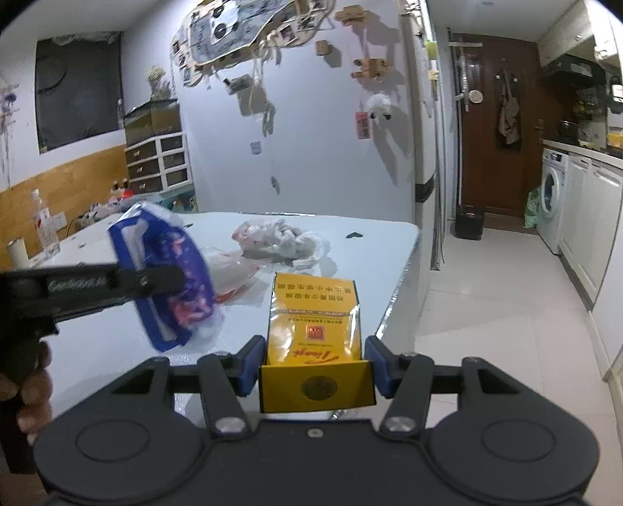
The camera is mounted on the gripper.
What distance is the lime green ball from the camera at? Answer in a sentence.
This photo doesn't show any lime green ball.

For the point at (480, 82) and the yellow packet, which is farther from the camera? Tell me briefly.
The point at (480, 82).

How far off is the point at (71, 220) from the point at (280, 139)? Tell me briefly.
Around 131.4 centimeters, point to point.

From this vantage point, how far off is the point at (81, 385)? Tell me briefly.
21.2 centimeters, roughly.

